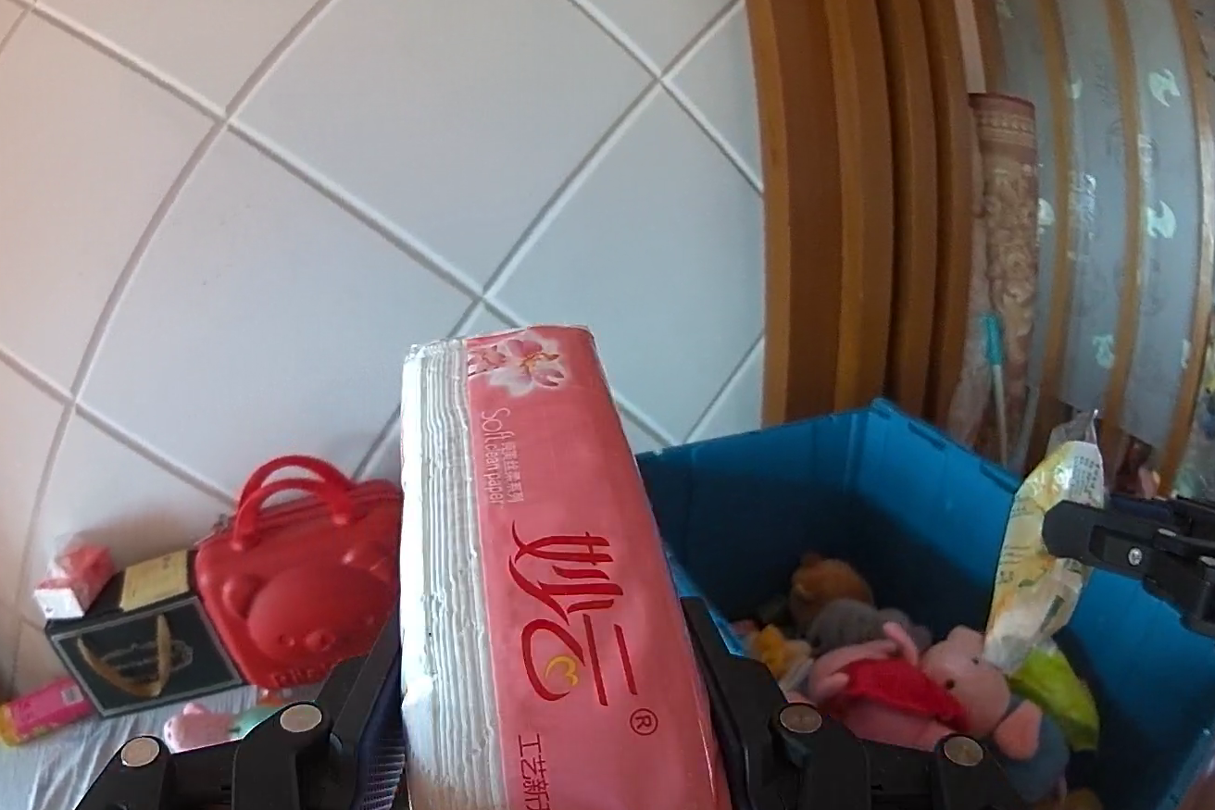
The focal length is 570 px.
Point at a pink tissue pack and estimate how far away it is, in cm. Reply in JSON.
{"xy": [556, 705], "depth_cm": 7.6}
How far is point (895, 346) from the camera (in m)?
0.88
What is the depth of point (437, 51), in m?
0.59
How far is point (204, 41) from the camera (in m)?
0.47
